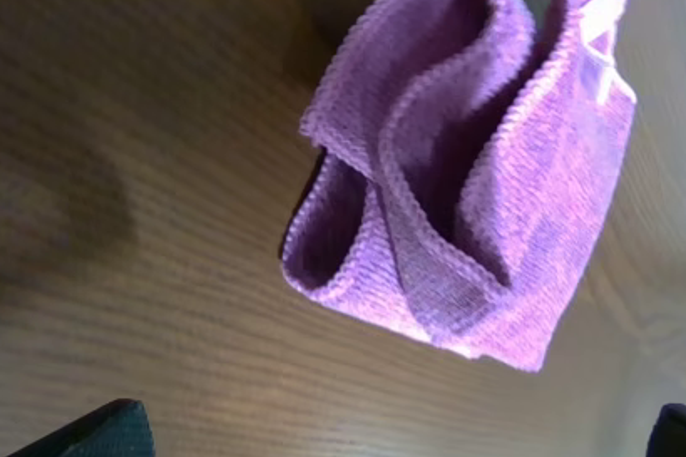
Q: Q: in the gripper frame, how should the end effector translate to align with the cloth seen at x=465, y=119?
A. right 2 centimetres / up 4 centimetres
B. right 2 centimetres / down 4 centimetres
A: A
Q: How far from the camera would you say the cloth seen at x=465, y=119 is?
A. 14 centimetres
B. 8 centimetres
C. 23 centimetres
D. 38 centimetres
A: A
